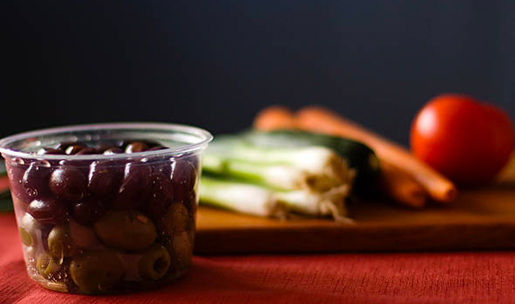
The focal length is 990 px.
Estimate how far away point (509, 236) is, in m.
0.566
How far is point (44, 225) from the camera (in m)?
0.492
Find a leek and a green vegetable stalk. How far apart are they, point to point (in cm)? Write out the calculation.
Leek: at (274, 200), depth ~ 60.4 cm
Green vegetable stalk: at (275, 180), depth ~ 63.8 cm
Gap in the image plane ~ 1.1 cm
Depth gap = 63.8 - 60.4 = 3.4 cm
Straight-line distance = sqrt(gap in the image plane**2 + depth gap**2) = sqrt(1.1**2 + 3.4**2) = 3.6 cm
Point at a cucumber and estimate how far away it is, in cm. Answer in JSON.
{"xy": [331, 142], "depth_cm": 67.4}
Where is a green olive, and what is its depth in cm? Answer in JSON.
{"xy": [126, 230], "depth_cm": 48.3}
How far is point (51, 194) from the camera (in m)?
0.487
